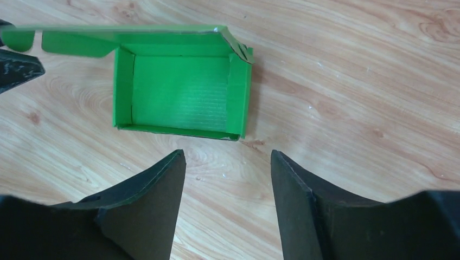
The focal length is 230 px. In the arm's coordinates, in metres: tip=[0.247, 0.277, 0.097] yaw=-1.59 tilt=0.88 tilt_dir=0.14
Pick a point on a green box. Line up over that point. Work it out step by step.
Green box: pixel (184, 63)
Going straight down, the gripper lands at: (238, 145)
Gap right in the picture ≈ -0.054 m
Gap up in the picture ≈ 0.084 m
Picture right, in the arm's axes = (cos(yaw), sin(yaw)) = (cos(-1.59), sin(-1.59)) = (-0.019, -1.000)
Picture up, in the arm's axes = (-sin(yaw), cos(yaw)) = (1.000, -0.019)
Move = gap right · picture right + gap up · picture up = -0.054 · (-0.019, -1.000) + 0.084 · (1.000, -0.019) = (0.085, 0.052) m
Goal = tip + move = (0.247, 0.277) + (0.085, 0.052) = (0.332, 0.329) m
Length of the move = √(0.085² + 0.052²) = 0.100 m
Lined up to begin with (within 0.02 m)? 0.100 ≥ 0.02, so no
